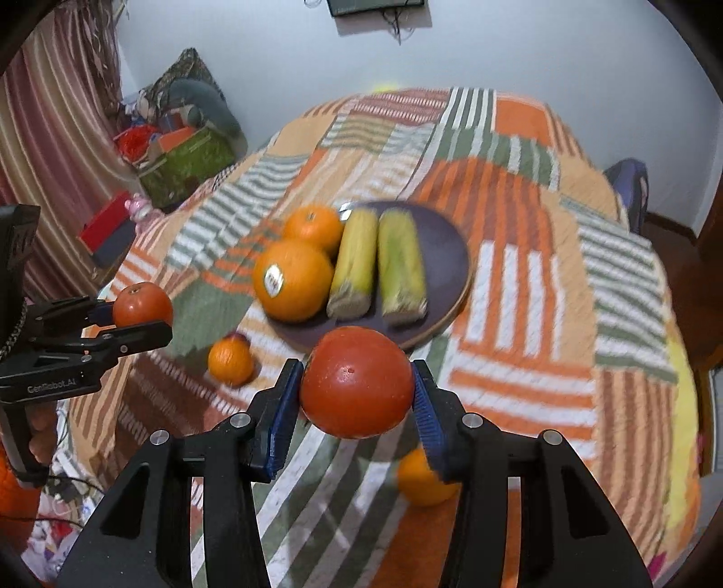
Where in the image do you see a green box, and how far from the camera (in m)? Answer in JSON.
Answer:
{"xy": [185, 163], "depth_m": 1.140}

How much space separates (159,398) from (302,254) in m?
0.192

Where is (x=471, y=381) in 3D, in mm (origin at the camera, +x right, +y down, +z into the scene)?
(78, 53, 167)

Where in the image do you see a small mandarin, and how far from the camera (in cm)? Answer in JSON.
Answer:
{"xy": [229, 361], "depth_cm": 18.9}

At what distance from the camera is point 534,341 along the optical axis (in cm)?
17.4

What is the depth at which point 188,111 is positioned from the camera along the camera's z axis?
105.7cm

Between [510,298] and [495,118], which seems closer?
[510,298]

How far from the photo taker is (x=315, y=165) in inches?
16.43

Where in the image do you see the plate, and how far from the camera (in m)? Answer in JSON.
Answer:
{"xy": [447, 253], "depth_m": 0.230}

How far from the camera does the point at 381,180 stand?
346 mm

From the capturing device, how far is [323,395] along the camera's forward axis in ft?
0.304

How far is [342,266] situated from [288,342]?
7.3 centimetres

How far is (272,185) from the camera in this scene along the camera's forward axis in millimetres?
433

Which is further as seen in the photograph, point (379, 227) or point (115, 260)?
point (115, 260)

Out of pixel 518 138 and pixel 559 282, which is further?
pixel 518 138

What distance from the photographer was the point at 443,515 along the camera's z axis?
0.372 ft

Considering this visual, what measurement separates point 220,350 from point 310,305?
7.8 centimetres

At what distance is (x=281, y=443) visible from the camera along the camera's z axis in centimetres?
7.6

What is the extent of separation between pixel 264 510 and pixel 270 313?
148 mm

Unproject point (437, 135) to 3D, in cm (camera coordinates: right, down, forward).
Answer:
(14.1, -27.6, 39.7)
